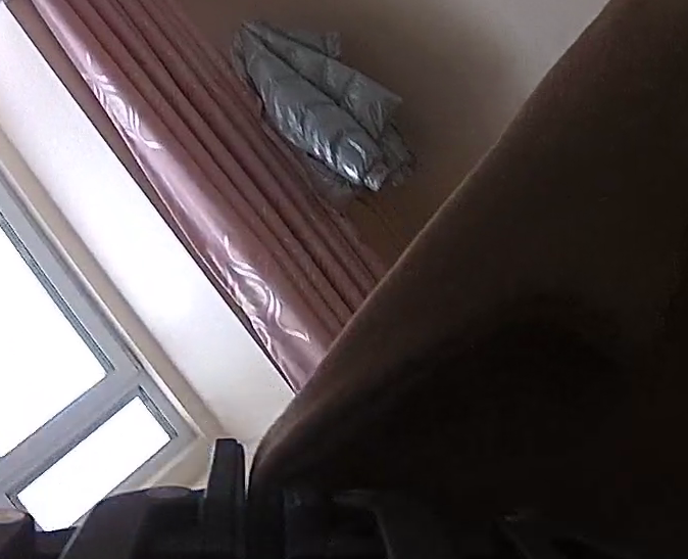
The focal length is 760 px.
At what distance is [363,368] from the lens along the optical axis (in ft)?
0.41

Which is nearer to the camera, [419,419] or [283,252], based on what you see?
[419,419]

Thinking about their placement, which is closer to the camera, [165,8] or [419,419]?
[419,419]

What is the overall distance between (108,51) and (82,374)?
1264 mm

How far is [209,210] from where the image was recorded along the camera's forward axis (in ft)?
7.37

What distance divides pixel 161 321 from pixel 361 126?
3.779 ft

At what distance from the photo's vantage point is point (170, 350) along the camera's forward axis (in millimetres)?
2901

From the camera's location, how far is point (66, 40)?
2270mm

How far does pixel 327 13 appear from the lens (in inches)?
99.48

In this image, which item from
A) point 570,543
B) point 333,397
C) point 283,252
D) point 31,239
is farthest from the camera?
point 31,239

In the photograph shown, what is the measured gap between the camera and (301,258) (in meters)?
2.31

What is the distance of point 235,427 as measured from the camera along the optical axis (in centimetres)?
293.3

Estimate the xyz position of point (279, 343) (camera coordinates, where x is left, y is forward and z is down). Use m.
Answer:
(0.202, 2.377, 0.201)

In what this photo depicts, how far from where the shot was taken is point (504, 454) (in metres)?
0.14

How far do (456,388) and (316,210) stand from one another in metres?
2.28

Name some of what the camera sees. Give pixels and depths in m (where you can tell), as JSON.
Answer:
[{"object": "dark brown garment", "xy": [681, 287]}, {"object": "grey puffer jacket", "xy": [325, 112], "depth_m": 2.184}]

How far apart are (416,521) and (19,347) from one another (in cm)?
289.9

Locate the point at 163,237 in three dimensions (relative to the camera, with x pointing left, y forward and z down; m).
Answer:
(0.596, 2.479, -0.140)
